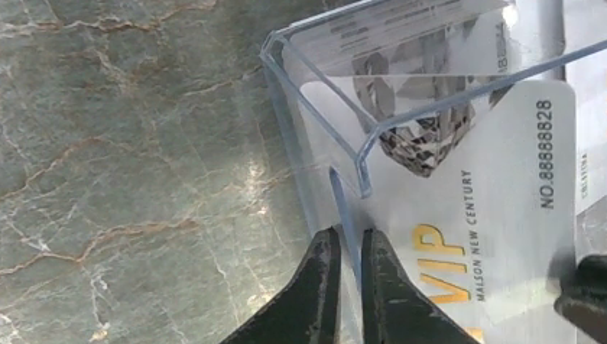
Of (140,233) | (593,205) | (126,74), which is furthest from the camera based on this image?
(593,205)

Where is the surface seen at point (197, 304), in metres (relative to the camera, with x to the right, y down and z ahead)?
(-0.030, 0.038, 0.184)

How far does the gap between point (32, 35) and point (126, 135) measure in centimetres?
3.0

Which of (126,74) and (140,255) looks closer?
(126,74)

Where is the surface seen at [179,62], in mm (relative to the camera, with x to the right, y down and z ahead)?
(-29, -26, 150)

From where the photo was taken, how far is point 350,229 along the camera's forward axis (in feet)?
0.478

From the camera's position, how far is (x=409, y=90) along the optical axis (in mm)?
133

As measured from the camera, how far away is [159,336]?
0.185m

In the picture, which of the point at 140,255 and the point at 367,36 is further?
the point at 140,255

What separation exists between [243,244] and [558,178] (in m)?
0.092

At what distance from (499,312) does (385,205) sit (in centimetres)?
3.7

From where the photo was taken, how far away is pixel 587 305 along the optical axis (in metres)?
0.121

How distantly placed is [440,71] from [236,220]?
70mm

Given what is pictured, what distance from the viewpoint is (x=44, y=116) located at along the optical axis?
14.6 centimetres

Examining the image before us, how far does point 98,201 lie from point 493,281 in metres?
0.097

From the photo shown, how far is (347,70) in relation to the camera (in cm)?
13.9

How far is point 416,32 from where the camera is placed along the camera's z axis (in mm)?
142

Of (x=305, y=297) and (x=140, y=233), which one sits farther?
(x=140, y=233)

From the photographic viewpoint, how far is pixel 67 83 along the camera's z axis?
0.144 m

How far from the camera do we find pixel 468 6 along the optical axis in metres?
0.146

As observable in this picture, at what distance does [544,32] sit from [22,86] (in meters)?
0.141

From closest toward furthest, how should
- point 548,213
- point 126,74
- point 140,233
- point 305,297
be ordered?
point 305,297 → point 548,213 → point 126,74 → point 140,233

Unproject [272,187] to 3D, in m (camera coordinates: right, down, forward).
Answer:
(-0.008, 0.004, 0.175)
